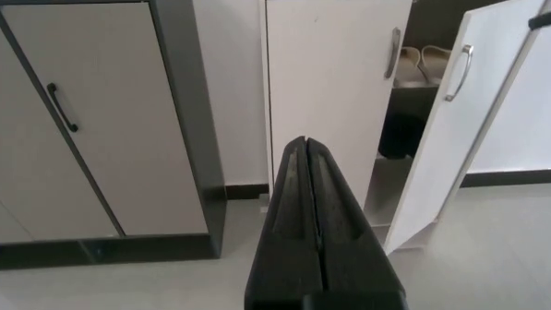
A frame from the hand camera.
Check which of the pale slippers located at (425,63) and the black slippers located at (402,128) is farther from the camera.
1) the pale slippers
2) the black slippers
2
How much distance separates the camera from pixel (132,193)?
1) 29 in
2) 7 in
3) 14 in
4) 61 in
1
Which is closer to where the photo was taken from, pixel (531,161) or pixel (185,302)?
1) pixel (531,161)
2) pixel (185,302)
2
Am I right that pixel (515,157) is closer to the camera than pixel (130,217), or not?
1) Yes
2) No
2
does the camera sit more than 12 in from pixel (122,154)
1) Yes
2) No
1
Distance of pixel (509,8) from the lens?
1) 20 in
2) 11 in
1
Straight-line distance, the black slippers located at (402,128) to the pale slippers located at (425,63)?
1) 2 in
2) 4 in
3) 7 in
4) 1 in
3
Estimate the distance that separates pixel (132,193) and pixel (185,302).
1) 8 in
2) 14 in
3) 25 in
4) 4 in
2
